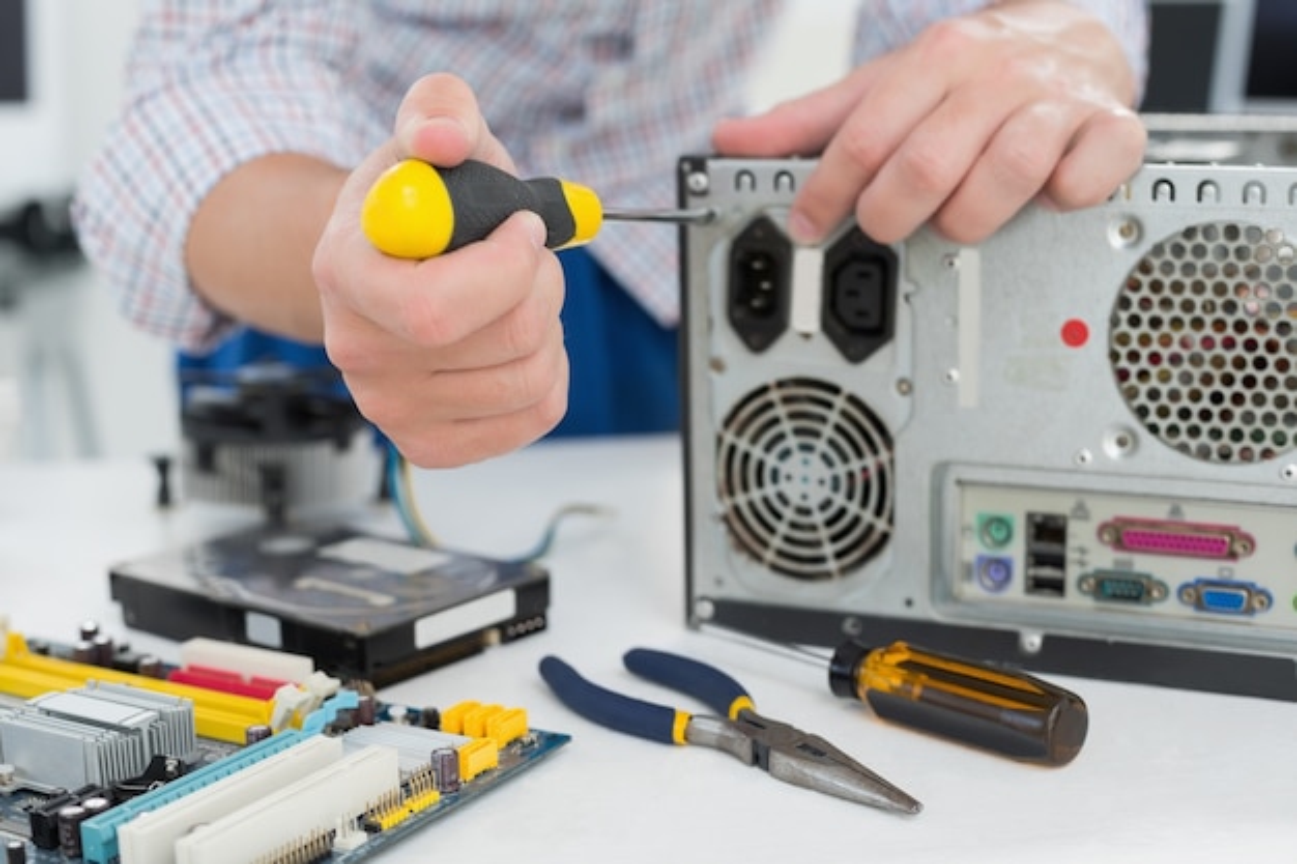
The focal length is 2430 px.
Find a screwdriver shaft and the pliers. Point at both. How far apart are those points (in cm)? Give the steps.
Screwdriver shaft: pixel (661, 216), depth ≈ 79.7 cm
Pliers: pixel (724, 728), depth ≈ 73.1 cm
Gap in the image plane ≈ 16.1 cm
Depth gap = 79.7 - 73.1 = 6.6 cm
Total distance = √(gap in the image plane² + depth gap²) = √(16.1² + 6.6²) = 17.4 cm
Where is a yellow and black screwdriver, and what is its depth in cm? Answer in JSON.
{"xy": [481, 206], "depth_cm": 66.6}
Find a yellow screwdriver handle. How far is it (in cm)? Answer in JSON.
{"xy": [964, 701], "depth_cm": 72.7}
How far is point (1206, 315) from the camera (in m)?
0.773
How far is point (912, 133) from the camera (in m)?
0.773
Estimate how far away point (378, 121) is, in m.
1.122
